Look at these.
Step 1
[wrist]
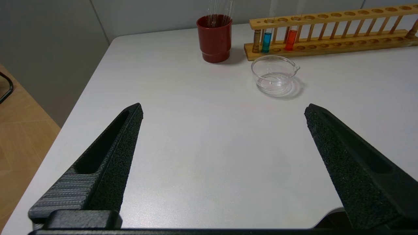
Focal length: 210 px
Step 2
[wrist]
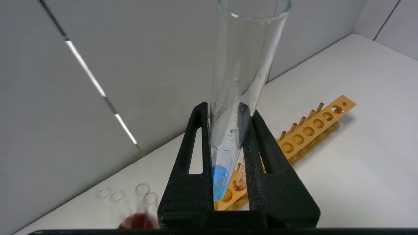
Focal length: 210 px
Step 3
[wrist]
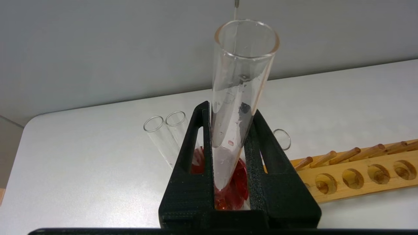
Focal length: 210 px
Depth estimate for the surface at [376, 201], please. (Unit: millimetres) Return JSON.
{"value_mm": 293}
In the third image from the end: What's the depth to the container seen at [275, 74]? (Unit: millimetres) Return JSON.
{"value_mm": 452}
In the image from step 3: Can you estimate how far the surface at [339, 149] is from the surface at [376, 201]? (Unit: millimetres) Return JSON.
{"value_mm": 81}
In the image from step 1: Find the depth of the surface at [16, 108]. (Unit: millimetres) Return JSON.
{"value_mm": 1749}
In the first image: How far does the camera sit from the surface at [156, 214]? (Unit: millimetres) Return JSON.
{"value_mm": 277}
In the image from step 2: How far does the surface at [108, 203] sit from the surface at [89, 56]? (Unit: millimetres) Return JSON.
{"value_mm": 315}
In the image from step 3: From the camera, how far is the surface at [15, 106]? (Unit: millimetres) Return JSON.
{"value_mm": 356}
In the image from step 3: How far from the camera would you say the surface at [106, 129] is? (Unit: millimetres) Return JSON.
{"value_mm": 370}
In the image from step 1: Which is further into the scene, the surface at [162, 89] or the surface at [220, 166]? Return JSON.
{"value": "surface at [162, 89]"}
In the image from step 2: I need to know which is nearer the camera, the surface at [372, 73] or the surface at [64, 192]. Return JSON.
{"value": "surface at [64, 192]"}
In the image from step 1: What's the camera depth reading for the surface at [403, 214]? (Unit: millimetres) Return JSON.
{"value_mm": 62}
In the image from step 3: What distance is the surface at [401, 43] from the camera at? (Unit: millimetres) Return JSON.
{"value_mm": 370}
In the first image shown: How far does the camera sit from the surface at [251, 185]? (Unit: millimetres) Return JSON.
{"value_mm": 293}
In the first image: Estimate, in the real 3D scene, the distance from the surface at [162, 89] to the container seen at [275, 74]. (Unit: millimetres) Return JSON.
{"value_mm": 245}
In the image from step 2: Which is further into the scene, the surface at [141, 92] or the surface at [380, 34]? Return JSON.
{"value": "surface at [380, 34]"}
